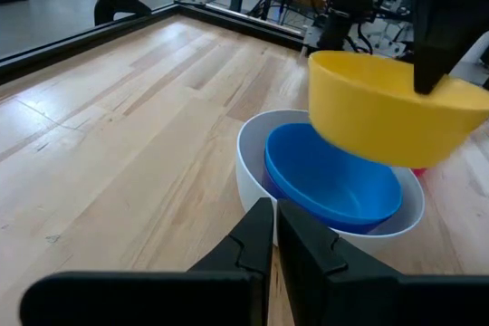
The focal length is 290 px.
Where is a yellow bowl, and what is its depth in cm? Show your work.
Position in the image: (401, 127)
Endpoints: (310, 89), (467, 134)
Size in pixels = sqrt((467 - 310)^2 + (134 - 89)^2) = 163 px
Real size ≈ 9.4 cm
Depth = focal length * real size / size in pixels = 290 * 9.4 / 163 = 16.7 cm
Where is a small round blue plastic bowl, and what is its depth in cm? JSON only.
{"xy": [344, 186], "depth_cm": 29.6}
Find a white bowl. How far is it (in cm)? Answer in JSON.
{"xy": [262, 123], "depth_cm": 27.9}
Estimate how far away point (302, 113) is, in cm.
30.3
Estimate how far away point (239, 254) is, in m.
0.06
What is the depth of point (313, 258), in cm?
6.4
